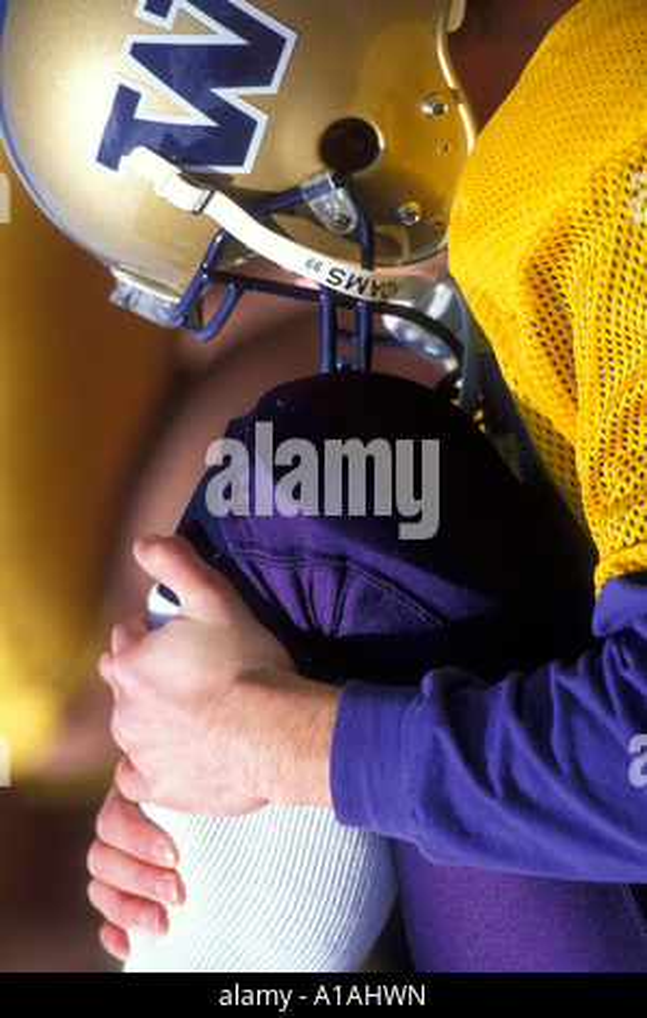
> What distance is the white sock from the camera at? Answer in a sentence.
From where the picture was taken, the white sock is about 27 in away.
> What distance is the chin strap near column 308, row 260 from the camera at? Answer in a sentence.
From where the picture was taken, the chin strap near column 308, row 260 is about 29 in away.
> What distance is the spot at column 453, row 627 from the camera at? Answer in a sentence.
From where the picture was taken, the spot at column 453, row 627 is about 24 in away.
